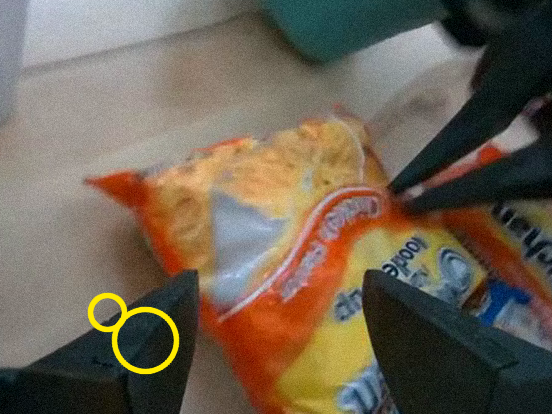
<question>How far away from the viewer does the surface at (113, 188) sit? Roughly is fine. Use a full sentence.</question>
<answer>The camera sees the surface at (113, 188) at a depth of 0.12 m.</answer>
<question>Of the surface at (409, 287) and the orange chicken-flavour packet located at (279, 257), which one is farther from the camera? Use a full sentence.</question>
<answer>Of the orange chicken-flavour packet located at (279, 257) and the surface at (409, 287), the one farther from the camera is the orange chicken-flavour packet located at (279, 257).</answer>
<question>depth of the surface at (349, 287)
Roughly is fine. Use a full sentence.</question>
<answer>The surface at (349, 287) has a depth from the camera of 0.13 m.</answer>
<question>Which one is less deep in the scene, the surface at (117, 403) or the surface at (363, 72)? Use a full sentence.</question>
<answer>In this photo, of the surface at (117, 403) and the surface at (363, 72), the one closer to the camera is the surface at (117, 403).</answer>
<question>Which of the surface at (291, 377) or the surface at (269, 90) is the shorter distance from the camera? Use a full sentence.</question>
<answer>Of the two, the surface at (291, 377) and the surface at (269, 90), the one nearest the camera is the surface at (291, 377).</answer>
